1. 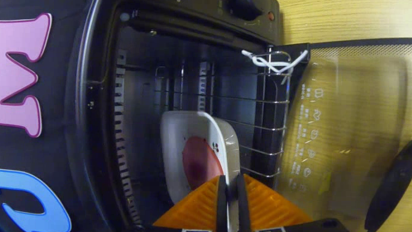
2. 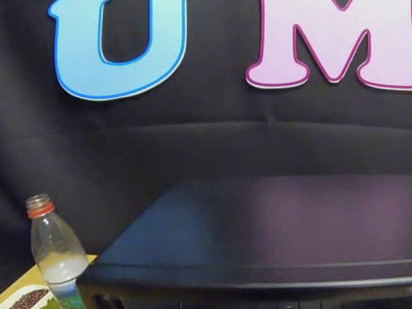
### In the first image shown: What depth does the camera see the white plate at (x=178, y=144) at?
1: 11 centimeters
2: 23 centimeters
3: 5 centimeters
2

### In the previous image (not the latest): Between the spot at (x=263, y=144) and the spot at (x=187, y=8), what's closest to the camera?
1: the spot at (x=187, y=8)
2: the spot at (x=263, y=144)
1

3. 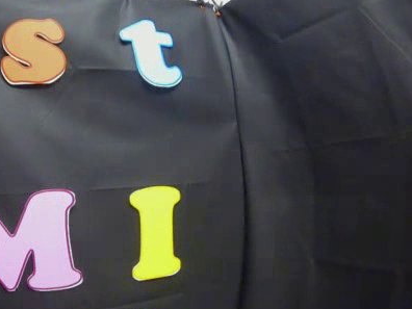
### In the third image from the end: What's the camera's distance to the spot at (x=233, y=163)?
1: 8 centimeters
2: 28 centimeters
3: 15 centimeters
3

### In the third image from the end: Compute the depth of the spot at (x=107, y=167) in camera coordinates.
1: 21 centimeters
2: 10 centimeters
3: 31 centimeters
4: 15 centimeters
2

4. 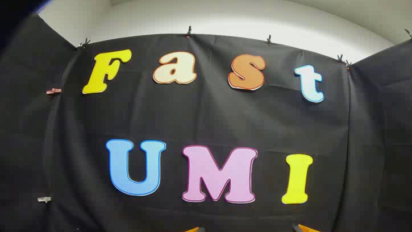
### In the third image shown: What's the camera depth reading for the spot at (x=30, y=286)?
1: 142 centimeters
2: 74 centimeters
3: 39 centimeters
2

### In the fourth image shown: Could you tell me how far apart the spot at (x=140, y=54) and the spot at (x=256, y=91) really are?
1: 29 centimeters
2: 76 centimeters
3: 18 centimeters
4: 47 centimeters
2

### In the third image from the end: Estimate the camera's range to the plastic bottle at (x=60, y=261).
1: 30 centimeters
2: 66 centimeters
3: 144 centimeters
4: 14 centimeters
1

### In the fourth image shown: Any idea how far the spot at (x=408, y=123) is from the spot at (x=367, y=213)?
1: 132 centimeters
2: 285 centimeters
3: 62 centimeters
3

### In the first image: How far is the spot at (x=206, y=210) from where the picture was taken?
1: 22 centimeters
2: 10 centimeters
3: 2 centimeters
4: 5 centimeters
2

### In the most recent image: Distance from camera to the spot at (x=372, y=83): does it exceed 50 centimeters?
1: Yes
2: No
1

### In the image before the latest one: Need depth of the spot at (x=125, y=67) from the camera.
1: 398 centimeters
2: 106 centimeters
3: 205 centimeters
2

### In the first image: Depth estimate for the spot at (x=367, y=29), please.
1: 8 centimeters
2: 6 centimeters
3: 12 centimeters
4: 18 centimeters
3

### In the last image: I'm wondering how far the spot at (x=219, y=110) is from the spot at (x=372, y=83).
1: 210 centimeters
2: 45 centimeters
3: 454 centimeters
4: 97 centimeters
4

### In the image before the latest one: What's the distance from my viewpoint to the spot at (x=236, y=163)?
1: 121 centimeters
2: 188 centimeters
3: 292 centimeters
1

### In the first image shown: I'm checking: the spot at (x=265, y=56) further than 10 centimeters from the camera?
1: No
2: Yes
2

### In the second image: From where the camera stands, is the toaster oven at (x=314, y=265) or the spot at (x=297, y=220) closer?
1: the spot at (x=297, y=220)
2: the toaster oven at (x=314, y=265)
2

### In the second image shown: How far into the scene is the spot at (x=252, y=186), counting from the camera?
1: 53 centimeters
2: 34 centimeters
2

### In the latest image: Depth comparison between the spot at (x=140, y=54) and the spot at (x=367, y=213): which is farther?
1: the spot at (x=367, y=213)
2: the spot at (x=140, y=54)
2

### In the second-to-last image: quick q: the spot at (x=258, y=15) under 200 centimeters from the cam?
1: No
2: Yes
2

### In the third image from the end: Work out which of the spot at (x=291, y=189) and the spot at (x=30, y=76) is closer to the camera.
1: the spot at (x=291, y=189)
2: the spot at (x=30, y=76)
1

